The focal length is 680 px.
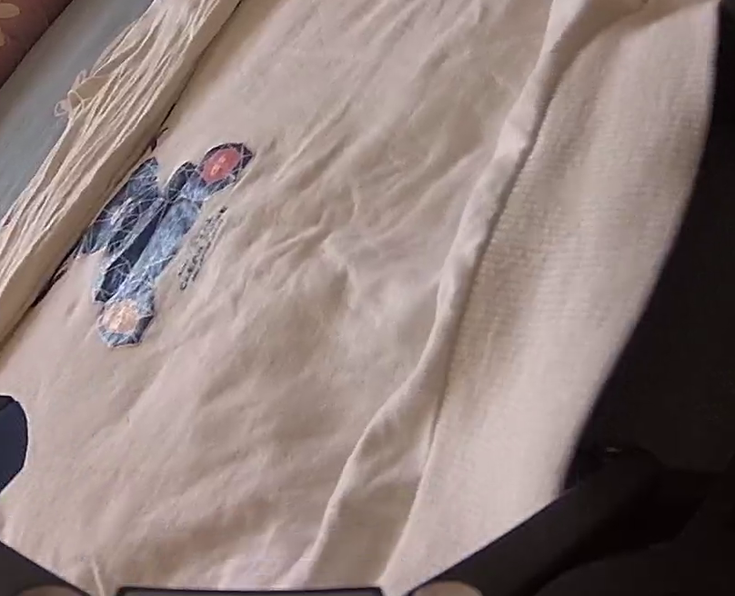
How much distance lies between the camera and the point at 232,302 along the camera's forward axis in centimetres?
23.2

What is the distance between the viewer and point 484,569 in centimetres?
7.1

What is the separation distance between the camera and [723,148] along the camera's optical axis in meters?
0.14

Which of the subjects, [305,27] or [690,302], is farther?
[305,27]

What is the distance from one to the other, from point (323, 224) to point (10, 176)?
436 millimetres

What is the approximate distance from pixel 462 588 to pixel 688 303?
0.331ft

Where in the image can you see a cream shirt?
(347, 195)

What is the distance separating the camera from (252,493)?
7.20 inches

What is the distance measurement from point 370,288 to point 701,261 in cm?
9.4

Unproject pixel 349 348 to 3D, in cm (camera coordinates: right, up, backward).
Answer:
(-0.5, -1.4, -19.2)

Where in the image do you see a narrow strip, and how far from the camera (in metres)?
(93,175), 0.358 metres

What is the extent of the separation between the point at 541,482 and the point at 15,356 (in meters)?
0.30

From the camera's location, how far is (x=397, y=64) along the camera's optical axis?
257mm

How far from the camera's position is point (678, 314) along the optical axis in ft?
0.46

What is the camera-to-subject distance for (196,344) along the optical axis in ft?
0.76

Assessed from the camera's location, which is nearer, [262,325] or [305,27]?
[262,325]

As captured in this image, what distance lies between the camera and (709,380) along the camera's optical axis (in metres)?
0.14

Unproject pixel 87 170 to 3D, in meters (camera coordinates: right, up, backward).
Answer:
(-0.172, 0.079, -0.389)
